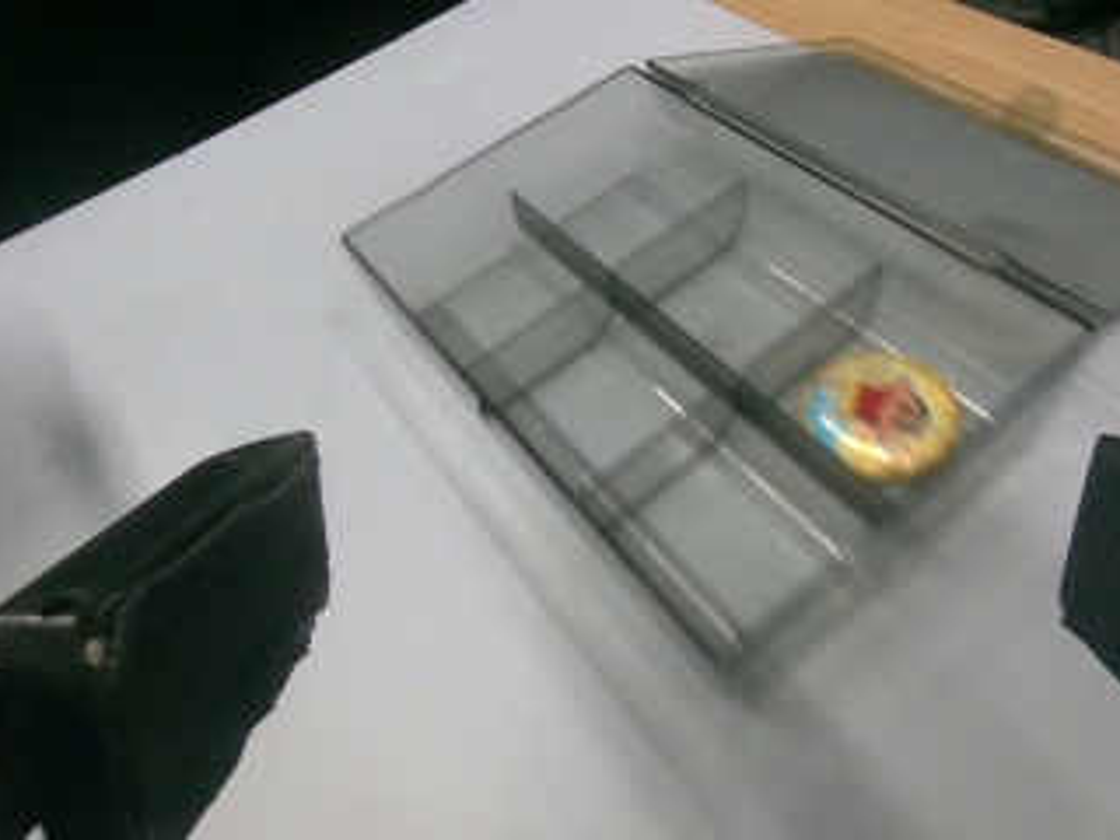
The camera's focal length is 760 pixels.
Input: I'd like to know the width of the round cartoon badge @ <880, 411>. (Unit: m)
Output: 0.043 m
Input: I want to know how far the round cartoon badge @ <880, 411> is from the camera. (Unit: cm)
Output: 22.2 cm
